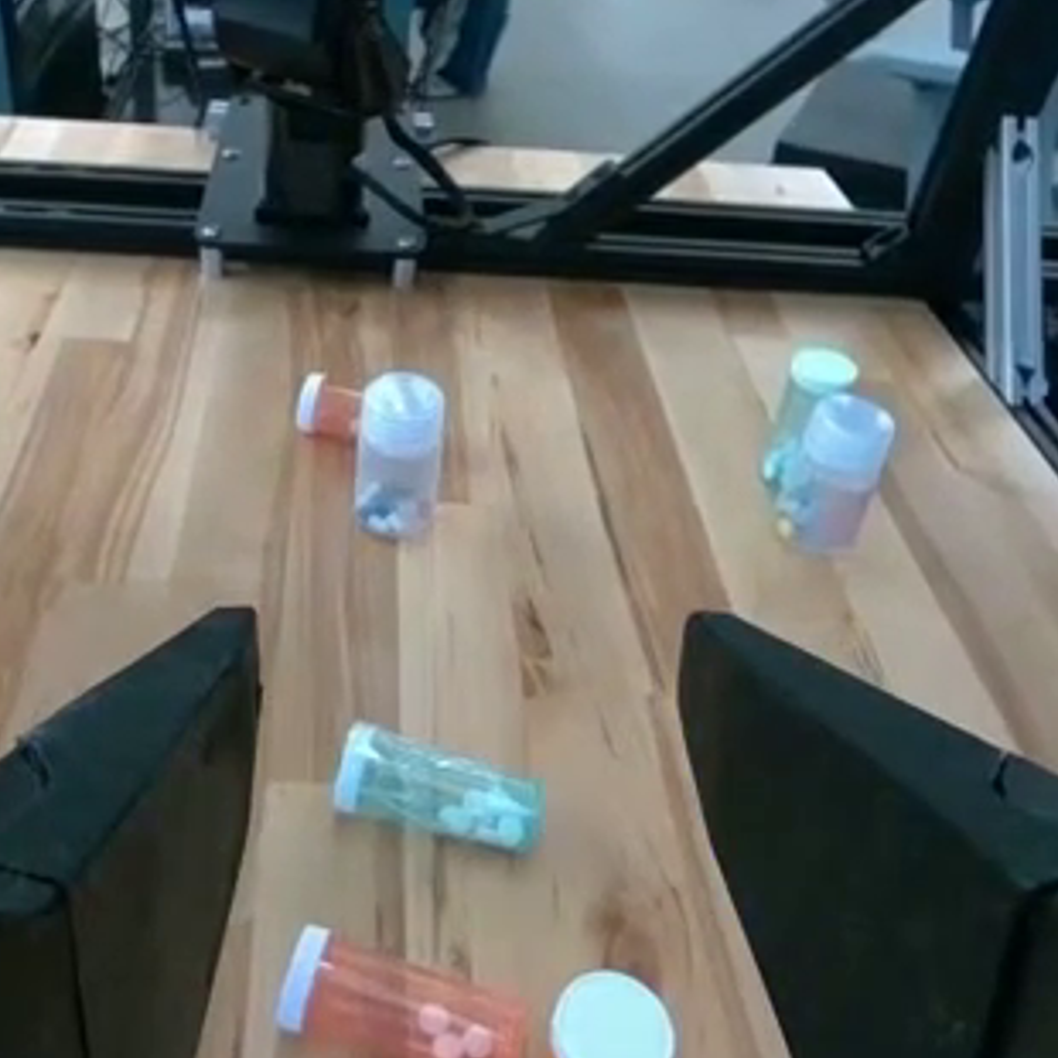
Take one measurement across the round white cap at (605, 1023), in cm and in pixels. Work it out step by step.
Real size ≈ 3.3 cm
Edge pixels: (551, 1023), (670, 1023)
Apparent size = 670 - 551 = 119 px
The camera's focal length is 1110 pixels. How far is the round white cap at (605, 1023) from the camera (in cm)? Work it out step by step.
Depth = focal length * real size / apparent size = 1110 * 3.3 / 119 = 30.8 cm
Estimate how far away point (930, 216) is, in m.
0.605
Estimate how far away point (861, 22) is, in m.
0.533
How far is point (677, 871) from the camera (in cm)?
34.0
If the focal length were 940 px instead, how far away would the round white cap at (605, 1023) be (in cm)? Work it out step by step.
Depth = focal length * real size / apparent size = 940 * 3.3 / 119 = 26.1 cm
